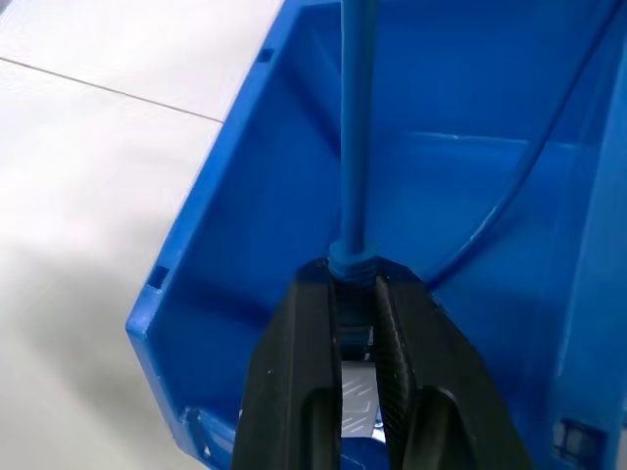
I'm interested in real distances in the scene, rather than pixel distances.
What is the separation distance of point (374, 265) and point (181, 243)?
3.11 inches

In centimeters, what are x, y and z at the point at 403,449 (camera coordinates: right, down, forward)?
(1.5, 3.5, 6.3)

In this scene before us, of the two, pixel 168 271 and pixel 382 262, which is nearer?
pixel 382 262

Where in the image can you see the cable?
(354, 117)

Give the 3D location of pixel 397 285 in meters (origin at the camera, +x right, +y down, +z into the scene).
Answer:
(0.017, 0.009, 0.076)

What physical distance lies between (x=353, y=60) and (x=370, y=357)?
0.064 metres

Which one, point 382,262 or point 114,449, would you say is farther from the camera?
point 114,449

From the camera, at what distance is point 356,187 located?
0.076 m

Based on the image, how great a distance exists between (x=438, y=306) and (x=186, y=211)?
0.101m

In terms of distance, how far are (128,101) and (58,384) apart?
26.2cm

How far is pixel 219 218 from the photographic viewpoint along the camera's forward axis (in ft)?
0.474

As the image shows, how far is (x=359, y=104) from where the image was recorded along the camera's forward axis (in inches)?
2.53

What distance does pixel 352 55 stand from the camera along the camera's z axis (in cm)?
6.0

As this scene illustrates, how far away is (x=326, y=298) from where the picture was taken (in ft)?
0.238

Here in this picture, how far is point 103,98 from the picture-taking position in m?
0.399

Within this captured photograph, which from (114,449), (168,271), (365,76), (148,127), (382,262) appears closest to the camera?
(365,76)

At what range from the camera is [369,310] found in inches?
3.41

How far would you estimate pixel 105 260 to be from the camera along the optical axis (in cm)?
29.9
